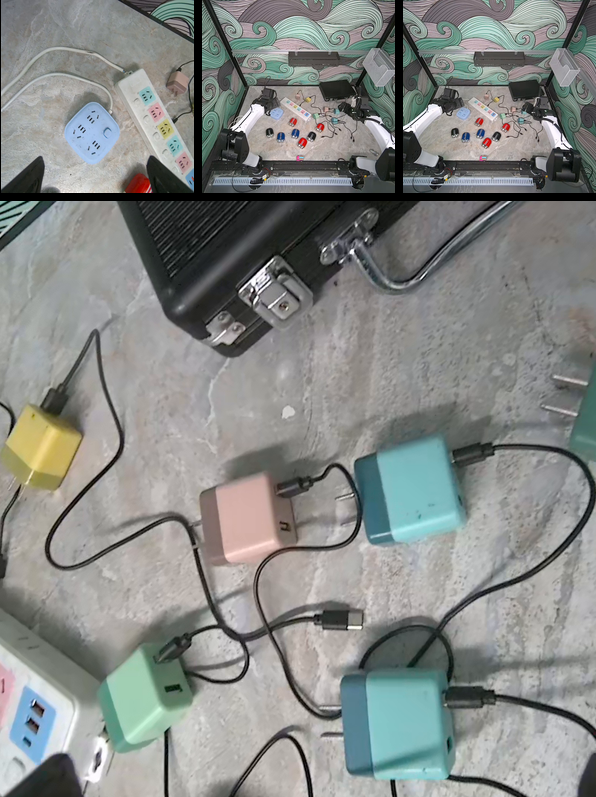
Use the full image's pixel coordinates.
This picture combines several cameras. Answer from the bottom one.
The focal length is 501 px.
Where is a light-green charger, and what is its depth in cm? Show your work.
Location: (146, 700)
Endpoints: (115, 669), (168, 728)
Apparent size = √((168 − 115)² + (728 − 669)²) = 79 px
Physical size ≈ 4.4 cm
Distance from the camera = focal length × physical size / apparent size = 501 × 4.4 / 79 = 27.9 cm
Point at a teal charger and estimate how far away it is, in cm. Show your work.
Location: (397, 725)
Endpoints: (342, 725), (454, 723)
Apparent size = √((454 − 342)² + (725 − 723)²) = 112 px
Physical size ≈ 4.8 cm
Distance from the camera = focal length × physical size / apparent size = 501 × 4.8 / 112 = 21.5 cm
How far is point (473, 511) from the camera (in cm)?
24.2
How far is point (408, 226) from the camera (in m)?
0.27
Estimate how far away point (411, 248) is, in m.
0.27
